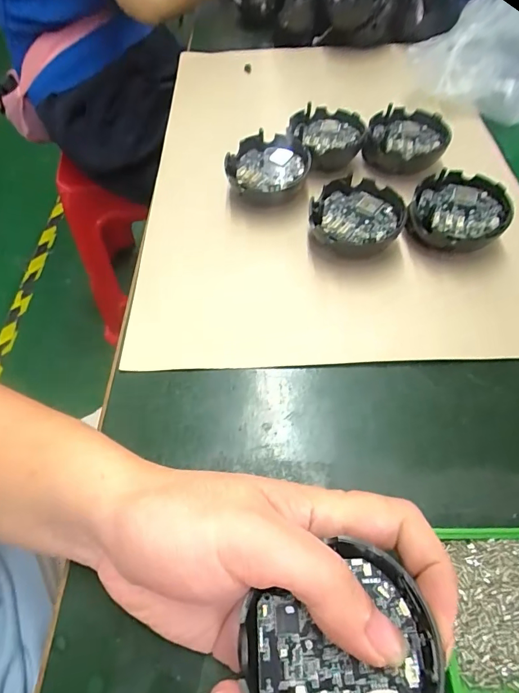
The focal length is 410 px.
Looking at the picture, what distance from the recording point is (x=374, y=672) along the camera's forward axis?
0.151m

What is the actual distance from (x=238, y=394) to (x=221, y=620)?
0.127 m

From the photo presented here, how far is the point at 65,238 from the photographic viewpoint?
144.8 cm

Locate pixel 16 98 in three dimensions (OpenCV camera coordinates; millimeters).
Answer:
(-418, -426, 713)

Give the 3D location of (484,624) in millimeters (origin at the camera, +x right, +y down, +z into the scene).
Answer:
(97, 120, 179)

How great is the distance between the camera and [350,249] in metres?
0.307

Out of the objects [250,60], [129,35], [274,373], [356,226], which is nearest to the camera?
[274,373]

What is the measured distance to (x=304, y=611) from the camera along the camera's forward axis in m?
0.163

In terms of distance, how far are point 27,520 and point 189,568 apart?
9.9cm

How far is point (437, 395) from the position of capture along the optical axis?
10.29 inches

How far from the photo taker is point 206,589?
14.8 centimetres

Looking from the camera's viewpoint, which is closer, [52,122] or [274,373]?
[274,373]

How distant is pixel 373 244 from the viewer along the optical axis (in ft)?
0.977

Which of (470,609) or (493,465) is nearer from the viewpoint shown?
(470,609)

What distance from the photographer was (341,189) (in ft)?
1.085

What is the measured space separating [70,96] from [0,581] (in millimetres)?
687

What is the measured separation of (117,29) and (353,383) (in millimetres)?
668

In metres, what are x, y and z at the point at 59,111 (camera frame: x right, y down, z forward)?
(-0.335, -0.393, 0.694)

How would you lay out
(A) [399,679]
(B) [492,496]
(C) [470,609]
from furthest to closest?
1. (B) [492,496]
2. (C) [470,609]
3. (A) [399,679]

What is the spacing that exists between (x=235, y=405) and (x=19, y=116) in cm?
77.3

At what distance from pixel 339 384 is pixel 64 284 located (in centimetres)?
136.9

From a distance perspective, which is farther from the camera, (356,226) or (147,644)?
(356,226)

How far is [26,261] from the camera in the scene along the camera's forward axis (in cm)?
138.3
